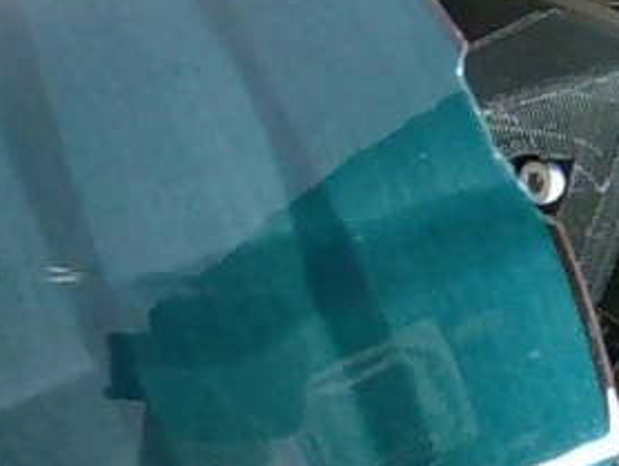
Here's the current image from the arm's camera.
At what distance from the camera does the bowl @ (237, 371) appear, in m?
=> 0.060
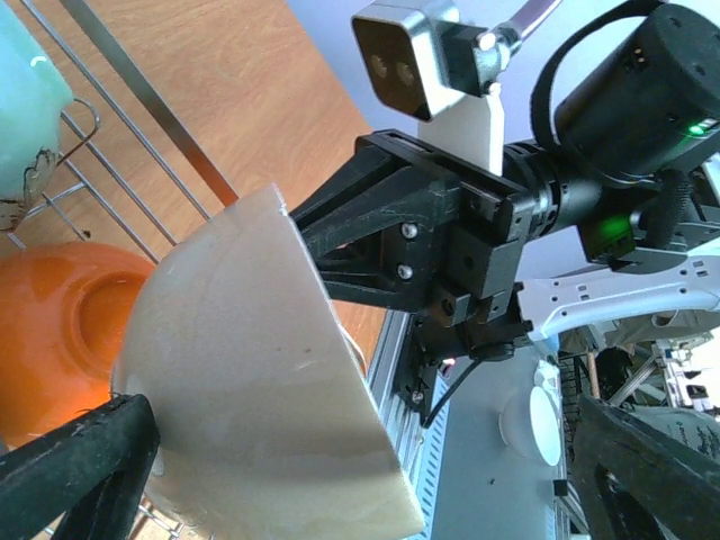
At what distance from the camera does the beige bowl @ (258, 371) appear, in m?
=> 0.089
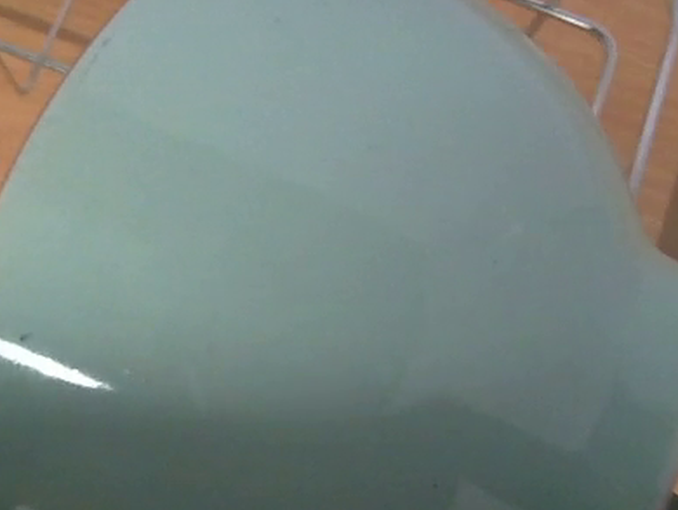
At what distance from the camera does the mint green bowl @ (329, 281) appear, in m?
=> 0.063
